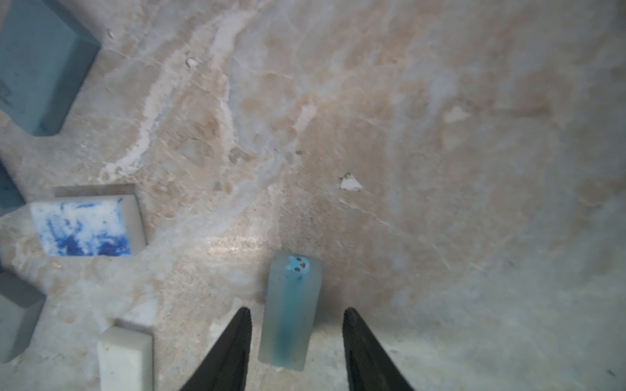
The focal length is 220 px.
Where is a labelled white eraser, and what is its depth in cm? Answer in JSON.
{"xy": [83, 225], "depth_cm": 9.5}
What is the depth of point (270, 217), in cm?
9.5
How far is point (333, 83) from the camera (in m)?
0.08
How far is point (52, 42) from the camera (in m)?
0.08
